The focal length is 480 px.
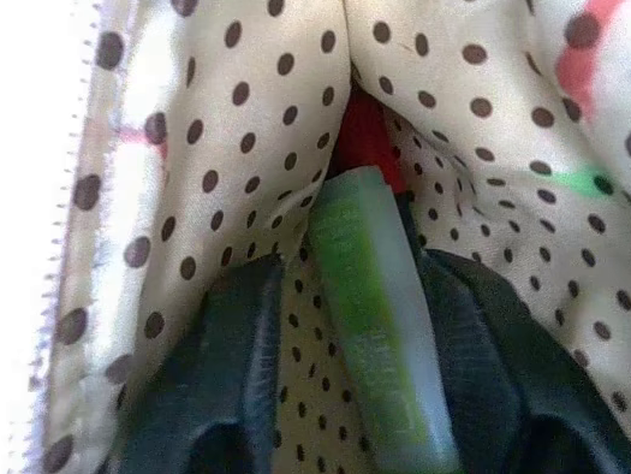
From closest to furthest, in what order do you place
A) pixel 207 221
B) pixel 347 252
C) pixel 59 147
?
pixel 59 147
pixel 207 221
pixel 347 252

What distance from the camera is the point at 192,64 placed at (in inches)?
2.64

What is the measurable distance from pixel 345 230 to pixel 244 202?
3.1 cm

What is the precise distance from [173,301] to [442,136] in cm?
6.4

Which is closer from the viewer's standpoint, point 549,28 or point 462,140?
point 549,28

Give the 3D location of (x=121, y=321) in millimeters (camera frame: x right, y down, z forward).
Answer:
(-26, 12, 66)

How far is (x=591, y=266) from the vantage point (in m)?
0.087

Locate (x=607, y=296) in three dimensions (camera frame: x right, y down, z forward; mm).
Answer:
(54, 11, 85)

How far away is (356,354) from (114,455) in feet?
0.215

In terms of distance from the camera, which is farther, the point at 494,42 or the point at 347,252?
the point at 347,252

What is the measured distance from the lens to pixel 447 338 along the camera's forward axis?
3.35 inches

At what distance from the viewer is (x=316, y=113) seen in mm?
100

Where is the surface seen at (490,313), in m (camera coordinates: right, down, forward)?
(0.027, 0.012, 0.073)

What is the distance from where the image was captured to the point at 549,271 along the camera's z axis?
9.7 centimetres

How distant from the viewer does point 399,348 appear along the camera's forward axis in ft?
0.370

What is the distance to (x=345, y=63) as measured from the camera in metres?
0.100

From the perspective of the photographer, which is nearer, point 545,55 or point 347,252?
point 545,55

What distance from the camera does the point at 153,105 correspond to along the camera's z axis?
63mm

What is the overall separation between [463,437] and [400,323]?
37mm

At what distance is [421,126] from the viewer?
108 millimetres

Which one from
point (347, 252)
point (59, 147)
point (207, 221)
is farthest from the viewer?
point (347, 252)

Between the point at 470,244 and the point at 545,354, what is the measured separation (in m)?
0.050

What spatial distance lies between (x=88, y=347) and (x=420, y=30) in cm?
7.5
